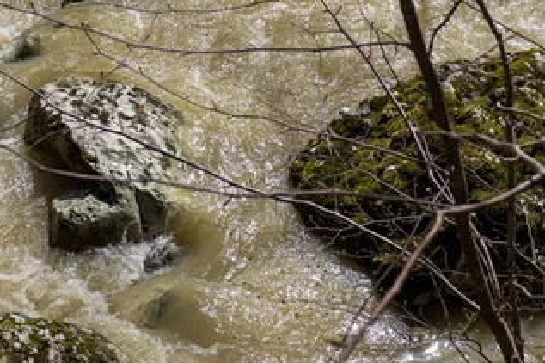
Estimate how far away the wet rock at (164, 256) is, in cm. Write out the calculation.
Endpoints: (145, 254), (181, 254)
Real size: about 21.6 cm
Size in the image = 181 - 145 = 36 px
Focal length: about 840 px
Depth = focal length * real size / size in the image = 840 * 21.6 / 36 = 504.0 cm
